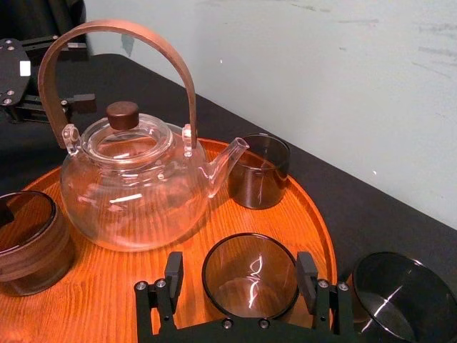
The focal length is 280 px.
The tray is at a depth of 22.6 centimeters.
The estimated width of the teapot is 18.4 centimeters.
Between the teapot seen at 138,181 and the tray seen at 89,306, the distance is 10.9 centimeters.
